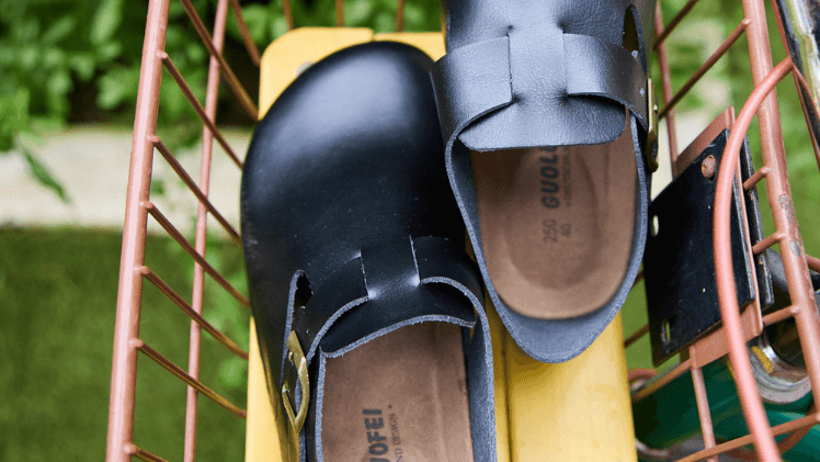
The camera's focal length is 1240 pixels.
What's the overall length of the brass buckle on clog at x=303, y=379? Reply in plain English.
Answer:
The length of the brass buckle on clog at x=303, y=379 is about 1.5 in.
